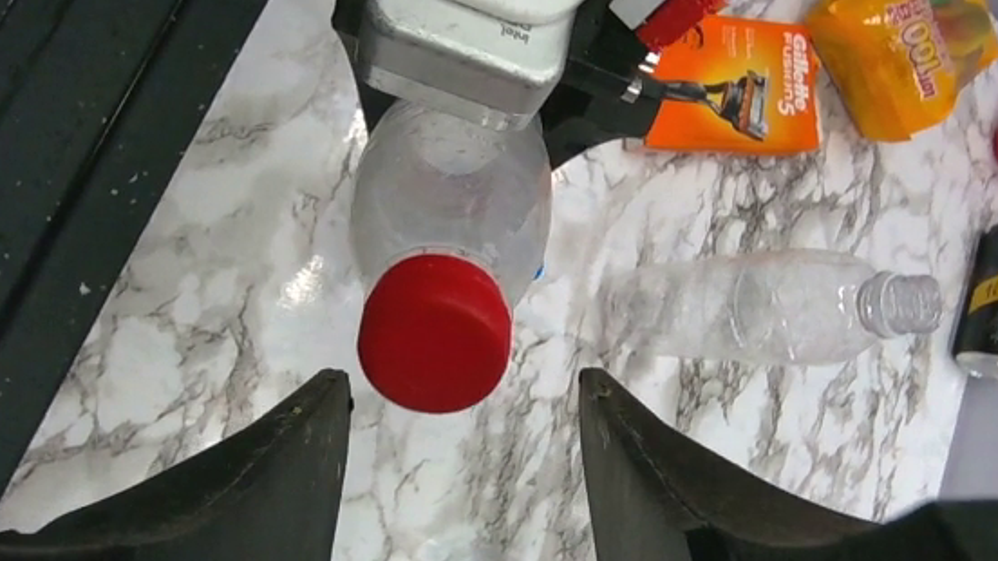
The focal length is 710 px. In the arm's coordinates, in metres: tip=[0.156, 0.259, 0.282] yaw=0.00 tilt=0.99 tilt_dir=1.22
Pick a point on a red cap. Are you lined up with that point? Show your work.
Red cap: pixel (434, 330)
Going straight down, the gripper lands at: (462, 387)
Error right in the picture ≈ -0.009 m
Error up in the picture ≈ 0.013 m
Picture right, in the arm's axes = (cos(yaw), sin(yaw)) = (cos(0.00), sin(0.00)) = (1.000, 0.000)
Picture up, in the arm's axes = (-sin(yaw), cos(yaw)) = (0.000, 1.000)
Move = error right · picture right + error up · picture up = -0.009 · (1.000, 0.000) + 0.013 · (0.000, 1.000) = (-0.009, 0.013) m
New position = tip + move = (0.156, 0.259) + (-0.009, 0.013) = (0.147, 0.272) m
Distance to move = √((-0.009)² + 0.013²) = 0.016 m
Lined up (within 0.02 m)? 0.016 < 0.02, so yes
